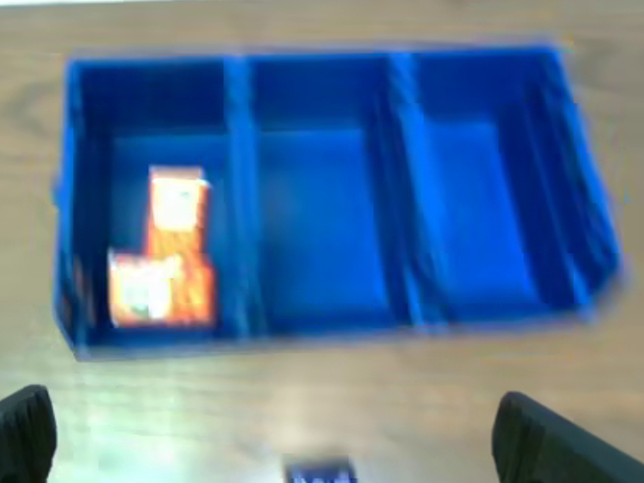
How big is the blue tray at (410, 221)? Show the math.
Real span ≈ 29.4 cm
Edge pixels: (60, 207), (601, 191)
Apparent span = √((601 − 60)² + (207 − 191)²) = 541 px
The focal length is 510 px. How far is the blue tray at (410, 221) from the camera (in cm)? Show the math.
Distance from the camera = focal length × real span / apparent span = 510 × 29.4 / 541 = 27.7 cm
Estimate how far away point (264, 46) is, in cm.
40.0
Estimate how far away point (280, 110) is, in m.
0.347
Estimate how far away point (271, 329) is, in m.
0.302
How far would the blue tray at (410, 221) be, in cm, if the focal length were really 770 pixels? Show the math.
Distance from the camera = focal length × real span / apparent span = 770 × 29.4 / 541 = 41.8 cm
